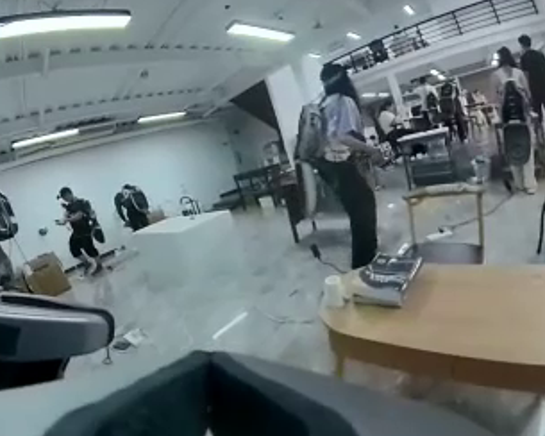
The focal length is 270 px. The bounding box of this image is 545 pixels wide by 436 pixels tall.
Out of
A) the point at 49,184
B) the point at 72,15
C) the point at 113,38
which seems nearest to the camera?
the point at 72,15

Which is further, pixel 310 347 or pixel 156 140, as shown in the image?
pixel 156 140

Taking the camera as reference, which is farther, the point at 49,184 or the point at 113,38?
the point at 49,184

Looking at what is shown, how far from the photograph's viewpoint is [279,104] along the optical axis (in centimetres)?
474.1

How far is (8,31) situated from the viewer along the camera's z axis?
1118mm

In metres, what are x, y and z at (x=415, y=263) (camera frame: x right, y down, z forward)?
(0.543, 0.167, 0.996)

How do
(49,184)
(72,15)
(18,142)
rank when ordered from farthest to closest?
(49,184) → (18,142) → (72,15)

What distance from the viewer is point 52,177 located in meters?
3.778

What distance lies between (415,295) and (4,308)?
1.075m

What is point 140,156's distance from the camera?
4.560m

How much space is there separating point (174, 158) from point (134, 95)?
1.391m

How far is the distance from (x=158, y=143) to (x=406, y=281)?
484.2 cm

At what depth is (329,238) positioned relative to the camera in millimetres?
3046

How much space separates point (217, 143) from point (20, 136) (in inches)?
141.96

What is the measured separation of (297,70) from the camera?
4.575m

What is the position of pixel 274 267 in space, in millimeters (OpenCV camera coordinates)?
(25, 484, 2667)

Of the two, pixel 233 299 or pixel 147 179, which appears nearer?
pixel 233 299

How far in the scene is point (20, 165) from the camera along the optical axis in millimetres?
3412

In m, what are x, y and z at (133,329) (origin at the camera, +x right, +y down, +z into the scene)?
(-1.147, 0.964, 1.978)

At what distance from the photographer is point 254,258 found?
302.5cm

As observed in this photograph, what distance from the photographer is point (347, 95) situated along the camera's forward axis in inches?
73.65

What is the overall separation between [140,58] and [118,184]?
2423mm

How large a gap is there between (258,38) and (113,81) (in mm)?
2370
